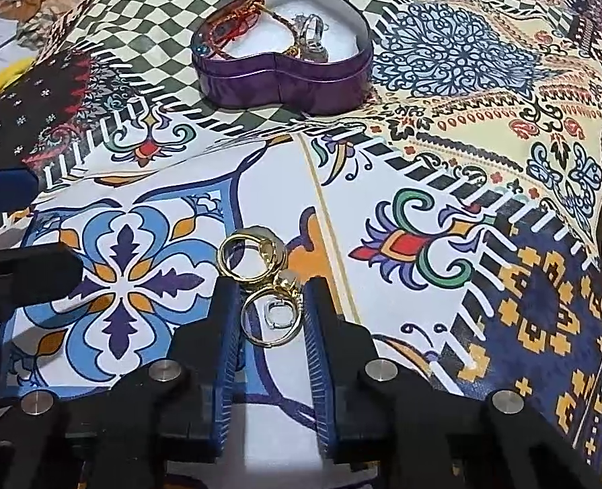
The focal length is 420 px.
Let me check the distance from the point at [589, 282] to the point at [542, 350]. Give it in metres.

0.050 metres

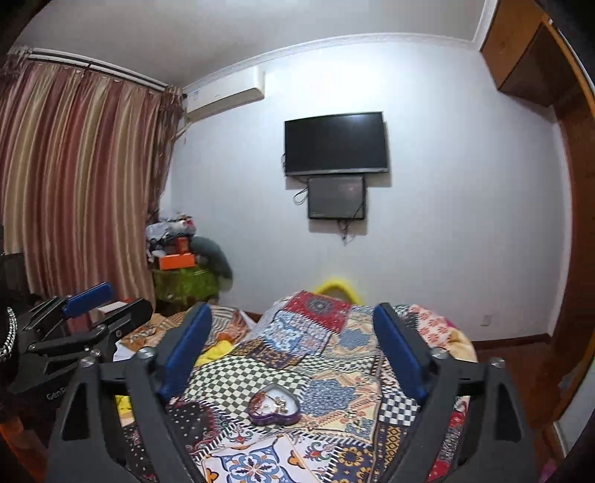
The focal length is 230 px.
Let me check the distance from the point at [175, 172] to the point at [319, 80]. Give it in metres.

1.647 metres

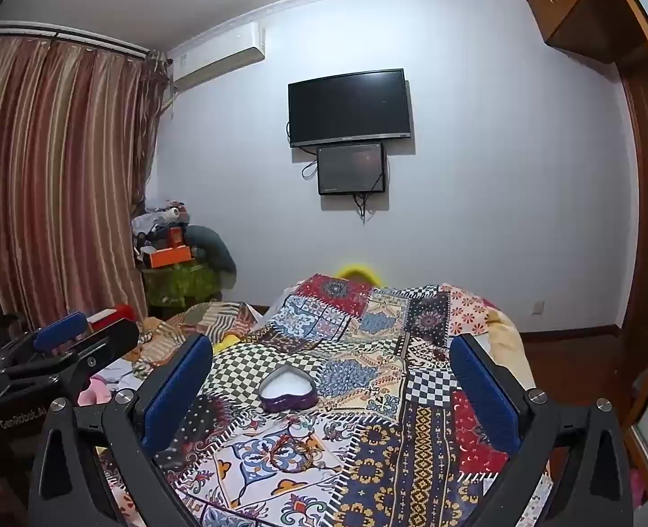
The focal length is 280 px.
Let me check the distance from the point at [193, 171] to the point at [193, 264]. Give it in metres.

0.761 metres

